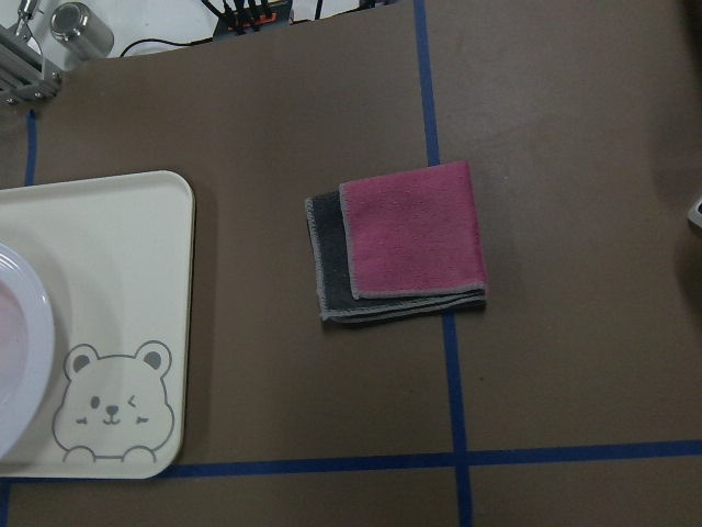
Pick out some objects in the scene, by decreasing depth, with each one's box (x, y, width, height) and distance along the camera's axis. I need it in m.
- white bear tray: [0, 171, 194, 307], 0.453 m
- white plate: [0, 244, 54, 215], 0.434 m
- pink and gray cloth: [305, 161, 182, 162], 0.412 m

